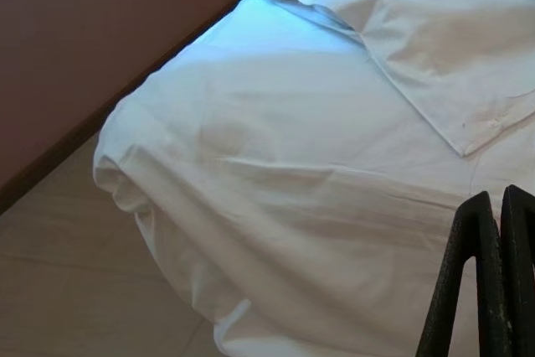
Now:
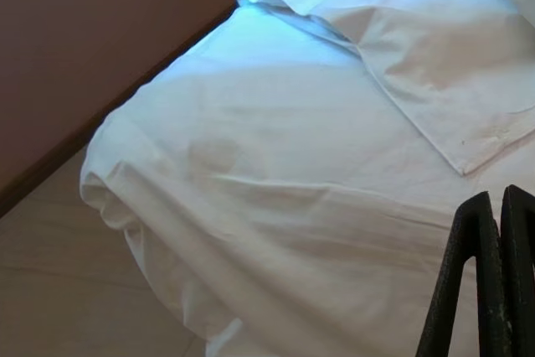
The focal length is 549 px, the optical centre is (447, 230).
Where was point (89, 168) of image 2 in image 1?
[102, 152]
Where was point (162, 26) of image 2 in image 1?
[165, 20]
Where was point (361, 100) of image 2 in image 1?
[364, 86]
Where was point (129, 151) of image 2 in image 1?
[141, 135]
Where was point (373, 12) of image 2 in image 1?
[376, 1]
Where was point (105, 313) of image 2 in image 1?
[112, 302]
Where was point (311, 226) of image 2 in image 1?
[317, 207]
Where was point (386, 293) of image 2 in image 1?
[389, 271]
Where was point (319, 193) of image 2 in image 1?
[325, 174]
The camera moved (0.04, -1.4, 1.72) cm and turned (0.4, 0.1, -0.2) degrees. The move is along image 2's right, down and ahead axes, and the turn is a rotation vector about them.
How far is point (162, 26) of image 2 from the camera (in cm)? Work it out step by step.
In image 1: (165, 20)
Lens distortion: small
Without the rotation = (165, 20) rotated by (-0.4, -0.1, 0.2) degrees = (165, 23)
Disparity in x = 165 - 162 = 3 px, too small to triangulate
Estimated depth ≈ 169.7 cm
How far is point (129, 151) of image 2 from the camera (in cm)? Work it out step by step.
In image 1: (141, 135)
Lens distortion: small
Without the rotation = (141, 135) rotated by (-0.4, -0.1, 0.2) degrees = (140, 138)
Disparity in y = 138 - 151 = -13 px
Pixels from centre = 138 - 230 = -92 px
Depth = (focal length × move down - pixels from centre × move ahead) / disparity = (549 × (-1.4) - (-92) × 1.72) / (-13) = (-768.6 - (-158.24)) / (-13) = -610.36 / (-13) = 47.0 cm
